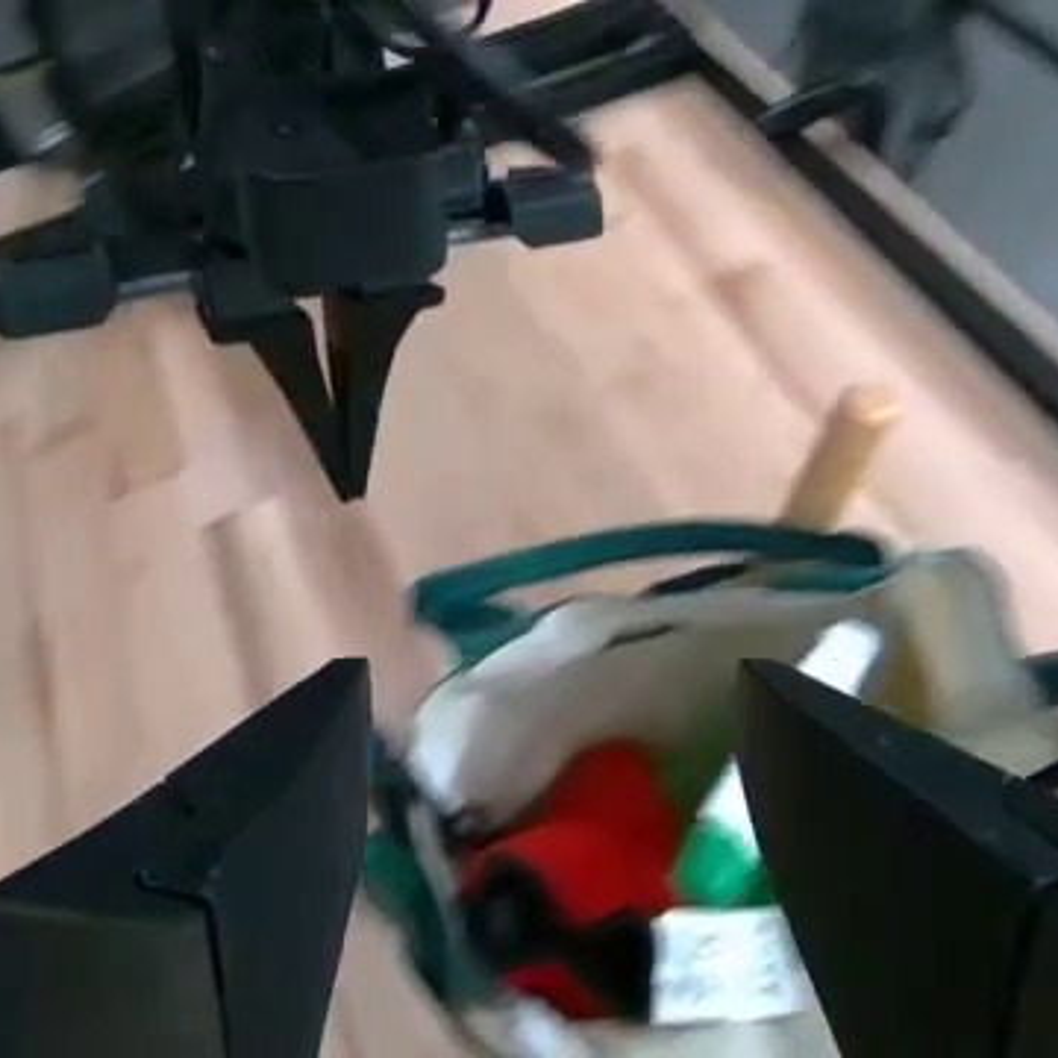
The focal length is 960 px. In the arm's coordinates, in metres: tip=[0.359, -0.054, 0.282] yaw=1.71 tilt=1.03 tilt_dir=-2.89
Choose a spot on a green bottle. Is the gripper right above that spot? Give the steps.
Green bottle: at (718, 880)
Where the gripper would land: (641, 987)
Gap right in the picture ≈ 0.020 m
Gap up in the picture ≈ 0.016 m
Picture right, in the arm's axes = (cos(yaw), sin(yaw)) = (cos(1.71), sin(1.71)) = (-0.139, 0.990)
Picture up, in the arm's axes = (-sin(yaw), cos(yaw)) = (-0.990, -0.139)
Move = gap right × picture right + gap up × picture up = 0.020 × (-0.139, 0.990) + 0.016 × (-0.990, -0.139) = (-0.019, 0.018) m
Goal = tip + move = (0.359, -0.054) + (-0.019, 0.018) = (0.340, -0.036) m
Length of the move = √((-0.019)² + 0.018²) = 0.026 m
Lined up (within 0.02 m)? 0.026 ≥ 0.02, so no
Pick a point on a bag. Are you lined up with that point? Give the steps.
Bag: at (589, 671)
Where the gripper would land: (641, 987)
Gap right in the picture ≈ -0.007 m
Gap up in the picture ≈ 0.093 m
Picture right, in the arm's axes = (cos(yaw), sin(yaw)) = (cos(1.71), sin(1.71)) = (-0.139, 0.990)
Picture up, in the arm's axes = (-sin(yaw), cos(yaw)) = (-0.990, -0.139)
Move = gap right × picture right + gap up × picture up = -0.007 × (-0.139, 0.990) + 0.093 × (-0.990, -0.139) = (-0.091, -0.020) m
Goal = tip + move = (0.359, -0.054) + (-0.091, -0.020) = (0.268, -0.074) m
Length of the move = √((-0.091)² + (-0.020)²) = 0.093 m
Lined up (within 0.02 m)? 0.093 ≥ 0.02, so no
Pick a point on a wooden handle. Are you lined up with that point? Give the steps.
Wooden handle: at (862, 415)
Where the gripper would land: (641, 987)
Gap right in the picture ≈ 0.079 m
Gap up in the picture ≈ 0.138 m
Picture right, in the arm's axes = (cos(yaw), sin(yaw)) = (cos(1.71), sin(1.71)) = (-0.139, 0.990)
Picture up, in the arm's axes = (-sin(yaw), cos(yaw)) = (-0.990, -0.139)
Move = gap right × picture right + gap up × picture up = 0.079 × (-0.139, 0.990) + 0.138 × (-0.990, -0.139) = (-0.148, 0.059) m
Goal = tip + move = (0.359, -0.054) + (-0.148, 0.059) = (0.211, 0.005) m
Length of the move = √((-0.148)² + 0.059²) = 0.159 m
Lined up (within 0.02 m)? 0.159 ≥ 0.02, so no
